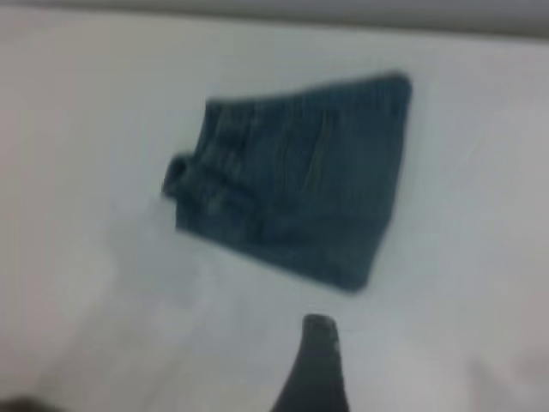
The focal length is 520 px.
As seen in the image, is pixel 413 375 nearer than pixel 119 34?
Yes

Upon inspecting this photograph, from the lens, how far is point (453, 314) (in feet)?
1.734

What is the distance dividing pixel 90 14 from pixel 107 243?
38.8 cm

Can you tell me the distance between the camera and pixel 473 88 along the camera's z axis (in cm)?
58.9

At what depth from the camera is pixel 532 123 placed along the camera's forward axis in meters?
0.556

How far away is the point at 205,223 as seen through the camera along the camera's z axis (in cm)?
62.7

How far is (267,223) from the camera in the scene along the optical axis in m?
0.590

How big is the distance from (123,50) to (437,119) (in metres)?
0.474

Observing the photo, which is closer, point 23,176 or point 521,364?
point 521,364

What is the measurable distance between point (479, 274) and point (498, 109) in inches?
7.20

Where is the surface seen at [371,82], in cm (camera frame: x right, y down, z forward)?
(12.0, -15.2, 62.1)

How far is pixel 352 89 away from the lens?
623 mm

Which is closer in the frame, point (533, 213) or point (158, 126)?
point (533, 213)

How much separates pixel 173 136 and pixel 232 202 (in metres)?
0.162

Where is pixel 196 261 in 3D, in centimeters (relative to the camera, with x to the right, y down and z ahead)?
(-9.1, 6.3, 64.4)

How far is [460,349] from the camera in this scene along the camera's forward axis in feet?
1.700

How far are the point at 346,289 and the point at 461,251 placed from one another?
0.125 m

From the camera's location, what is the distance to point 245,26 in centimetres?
72.5

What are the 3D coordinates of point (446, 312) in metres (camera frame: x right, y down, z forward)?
(0.178, 0.103, 0.532)

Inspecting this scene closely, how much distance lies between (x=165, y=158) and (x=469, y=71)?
0.393 meters

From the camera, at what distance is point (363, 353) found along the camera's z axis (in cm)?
54.8
